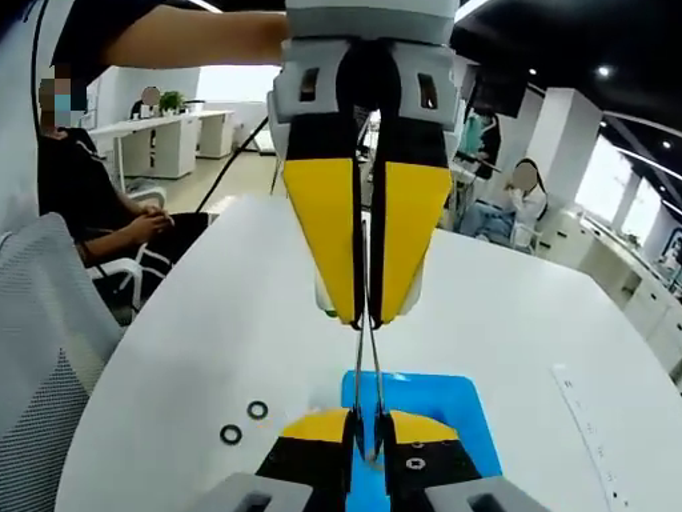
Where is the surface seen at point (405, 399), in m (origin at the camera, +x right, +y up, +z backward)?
(0.057, -0.130, -0.228)

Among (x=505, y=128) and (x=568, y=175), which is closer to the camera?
(x=568, y=175)

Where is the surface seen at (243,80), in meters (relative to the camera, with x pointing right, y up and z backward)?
(-1.584, 2.758, -3.613)

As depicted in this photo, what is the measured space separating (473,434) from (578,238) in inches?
123.66

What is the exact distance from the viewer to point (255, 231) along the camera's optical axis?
49.6cm

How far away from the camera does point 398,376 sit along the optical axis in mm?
215

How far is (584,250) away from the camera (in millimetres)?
2056

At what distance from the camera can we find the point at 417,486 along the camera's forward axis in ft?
0.169

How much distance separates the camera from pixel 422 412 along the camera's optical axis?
237 mm

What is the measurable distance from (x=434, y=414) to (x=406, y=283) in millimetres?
228

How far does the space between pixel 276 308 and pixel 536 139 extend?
457.4 centimetres

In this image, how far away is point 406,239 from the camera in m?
0.077

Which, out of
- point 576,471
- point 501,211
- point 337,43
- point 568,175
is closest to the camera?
point 337,43

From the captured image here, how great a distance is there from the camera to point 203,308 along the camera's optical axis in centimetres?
30.8

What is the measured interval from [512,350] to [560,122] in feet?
13.662

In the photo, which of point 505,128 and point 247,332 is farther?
point 505,128

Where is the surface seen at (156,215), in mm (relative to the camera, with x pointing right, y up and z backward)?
(-584, 142, -748)

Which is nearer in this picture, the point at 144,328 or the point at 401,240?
the point at 401,240

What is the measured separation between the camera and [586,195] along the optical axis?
3268 mm

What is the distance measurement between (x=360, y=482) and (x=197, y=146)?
438.4 centimetres

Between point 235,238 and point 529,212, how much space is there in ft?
7.083

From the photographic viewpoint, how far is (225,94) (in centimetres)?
370.4

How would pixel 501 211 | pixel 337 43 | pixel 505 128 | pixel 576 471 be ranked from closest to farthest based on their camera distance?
pixel 337 43, pixel 576 471, pixel 501 211, pixel 505 128
